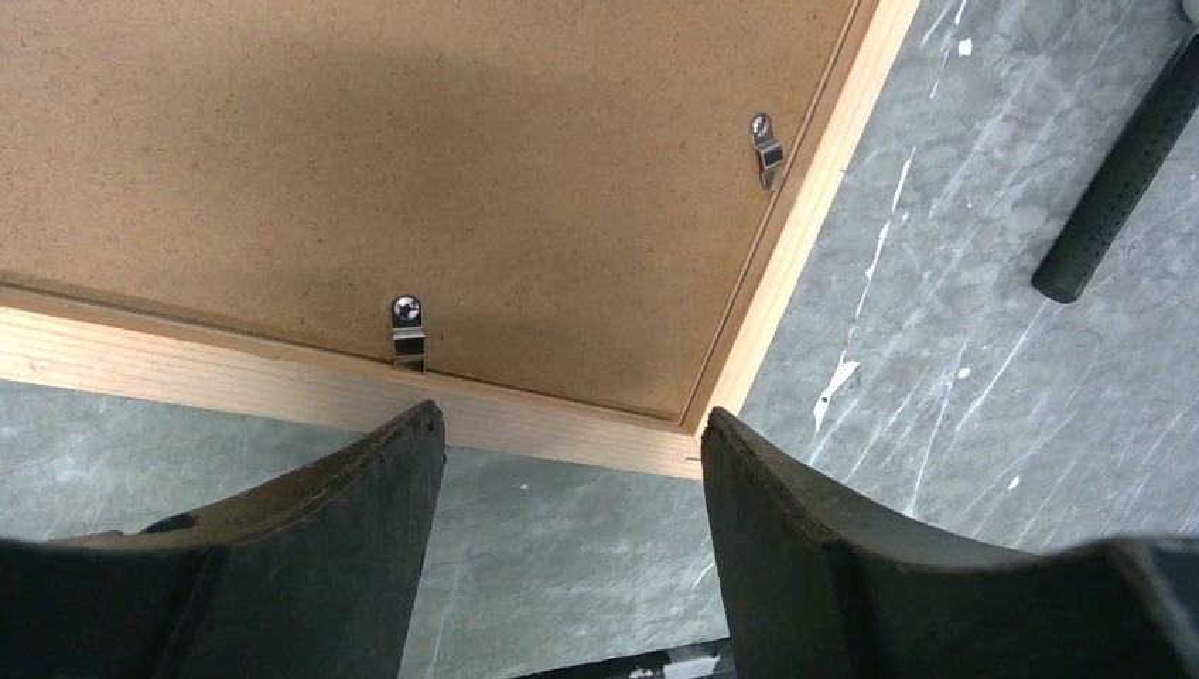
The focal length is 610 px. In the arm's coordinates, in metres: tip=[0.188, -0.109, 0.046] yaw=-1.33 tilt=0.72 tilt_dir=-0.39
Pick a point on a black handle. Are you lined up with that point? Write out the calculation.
Black handle: at (1151, 133)
Spot straight below the gripper: (530, 375)
Error right in the image ≈ 0.285 m
Error up in the image ≈ 0.067 m
Image right, in the arm's axes = (cos(yaw), sin(yaw)) = (cos(-1.33), sin(-1.33)) = (0.238, -0.971)
Image up, in the arm's axes = (-sin(yaw), cos(yaw)) = (0.971, 0.238)
Move = error right * image right + error up * image up = 0.285 * (0.238, -0.971) + 0.067 * (0.971, 0.238) = (0.133, -0.261) m
Target = tip + move = (0.188, -0.109) + (0.133, -0.261) = (0.321, -0.370) m
Distance to move = sqrt(0.133^2 + (-0.261)^2) = 0.293 m
Lined up (within 0.02 m)? 0.293 >= 0.02, so no
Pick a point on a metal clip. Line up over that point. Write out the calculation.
Metal clip: at (768, 147)
Spot straight below the gripper: (530, 375)
Error right in the image ≈ 0.076 m
Error up in the image ≈ 0.061 m
Image right, in the arm's axes = (cos(yaw), sin(yaw)) = (cos(-1.33), sin(-1.33)) = (0.238, -0.971)
Image up, in the arm's axes = (-sin(yaw), cos(yaw)) = (0.971, 0.238)
Move = error right * image right + error up * image up = 0.076 * (0.238, -0.971) + 0.061 * (0.971, 0.238) = (0.077, -0.059) m
Target = tip + move = (0.188, -0.109) + (0.077, -0.059) = (0.265, -0.168) m
Distance to move = sqrt(0.077^2 + (-0.059)^2) = 0.097 m
Lined up before the move (within 0.02 m)? 0.097 >= 0.02, so no
